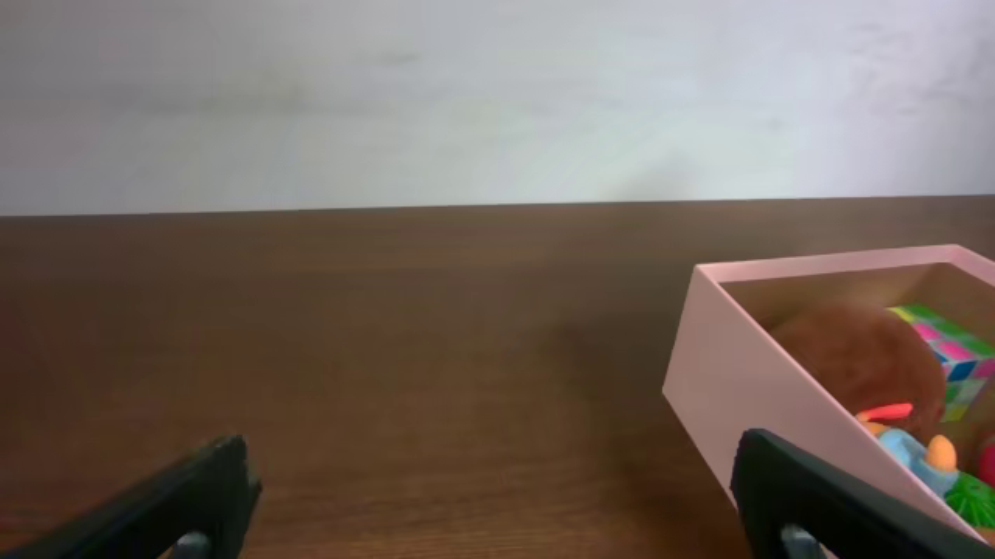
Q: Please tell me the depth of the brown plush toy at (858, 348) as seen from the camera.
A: 280 mm.
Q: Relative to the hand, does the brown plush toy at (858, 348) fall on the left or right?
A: Right.
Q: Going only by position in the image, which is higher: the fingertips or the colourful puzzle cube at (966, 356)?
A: The colourful puzzle cube at (966, 356).
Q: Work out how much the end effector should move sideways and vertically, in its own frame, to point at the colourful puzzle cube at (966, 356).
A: 281 mm right and 101 mm down.
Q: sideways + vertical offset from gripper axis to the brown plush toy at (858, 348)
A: 202 mm right and 85 mm down.
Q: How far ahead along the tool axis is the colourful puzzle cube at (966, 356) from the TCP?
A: 180 mm.
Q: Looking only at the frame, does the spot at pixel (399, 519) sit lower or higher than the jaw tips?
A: Lower.
